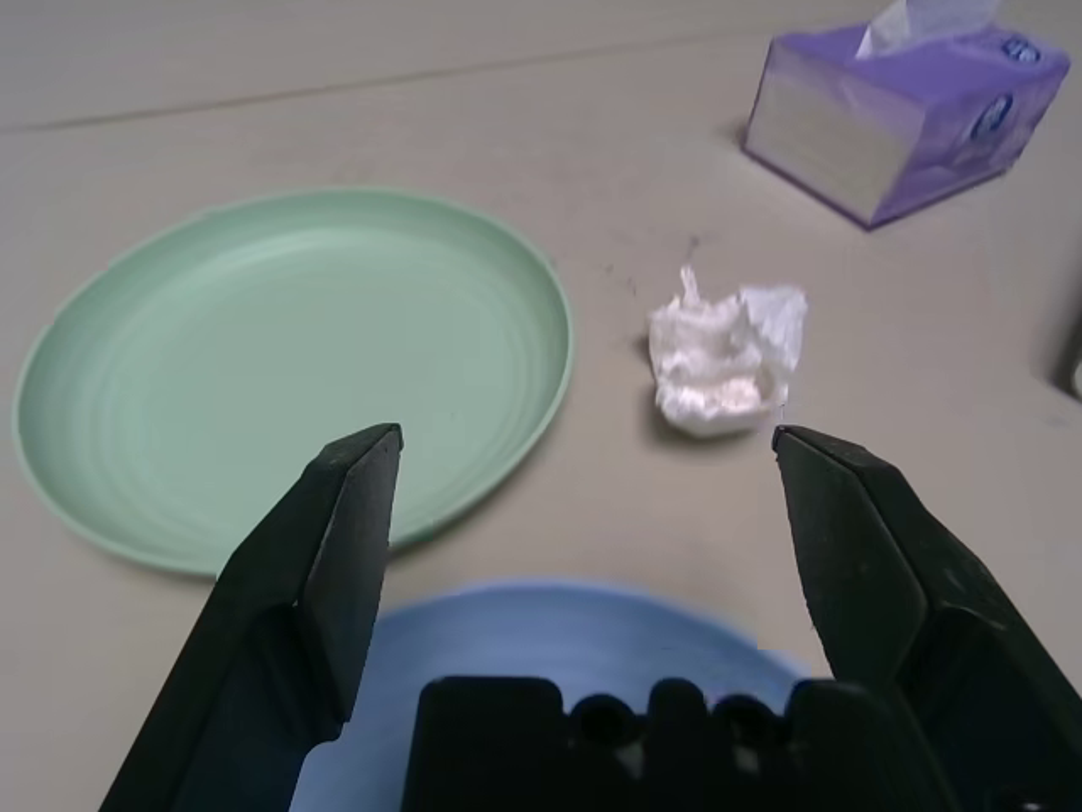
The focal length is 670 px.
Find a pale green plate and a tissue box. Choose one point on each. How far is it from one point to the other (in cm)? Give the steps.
Pale green plate: pixel (279, 325), depth ≈ 27.6 cm
Tissue box: pixel (881, 136), depth ≈ 31.5 cm
Offset in the image plane ≈ 28.8 cm
Depth offset = 31.5 − 27.6 = 3.9 cm
Straight-line distance = √(offset in the image plane² + depth offset²) = √(28.8² + 3.9²) = 29.1 cm
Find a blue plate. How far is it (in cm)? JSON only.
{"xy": [592, 638], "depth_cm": 18.0}
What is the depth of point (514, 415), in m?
0.242
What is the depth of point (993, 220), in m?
0.349
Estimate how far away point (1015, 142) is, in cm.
35.6
